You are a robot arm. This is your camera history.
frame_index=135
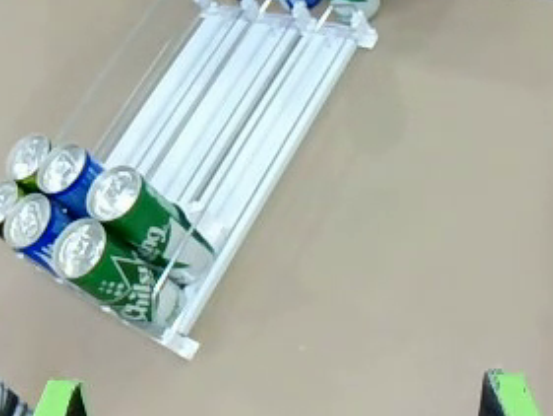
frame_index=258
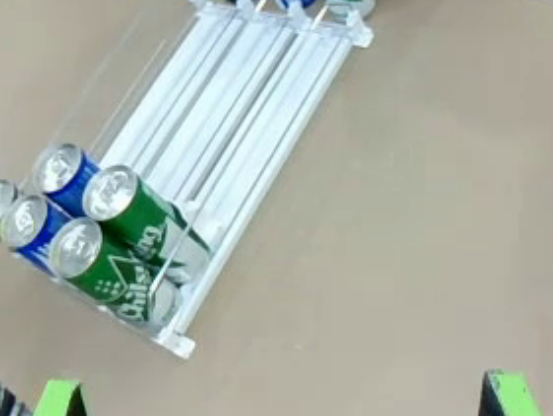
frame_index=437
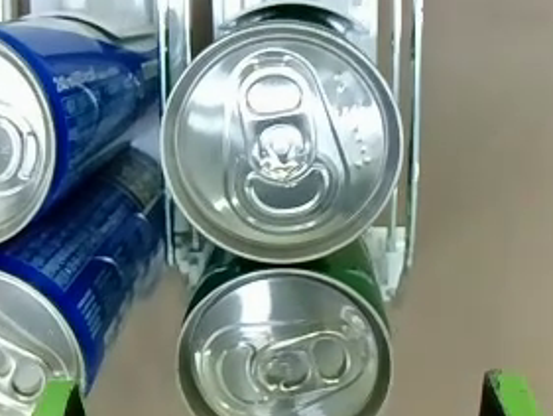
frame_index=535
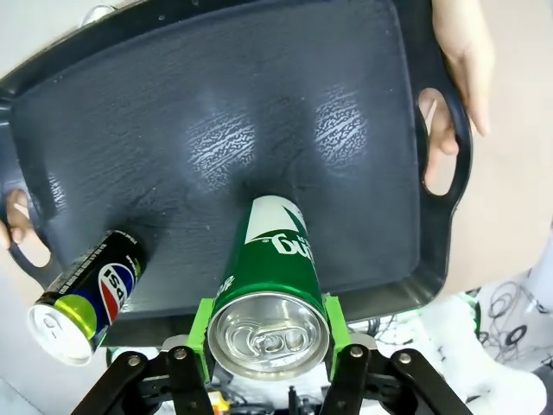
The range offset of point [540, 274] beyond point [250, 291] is 1.412 metres.
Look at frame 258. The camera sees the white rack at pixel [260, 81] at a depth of 0.756 metres.
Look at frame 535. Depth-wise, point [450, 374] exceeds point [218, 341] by 0.427 metres.
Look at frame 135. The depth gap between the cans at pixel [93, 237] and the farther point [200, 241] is 0.089 metres.
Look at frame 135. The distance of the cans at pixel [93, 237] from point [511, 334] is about 0.334 metres.
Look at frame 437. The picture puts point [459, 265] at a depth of 0.306 metres.
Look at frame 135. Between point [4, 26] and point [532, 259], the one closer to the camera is point [532, 259].
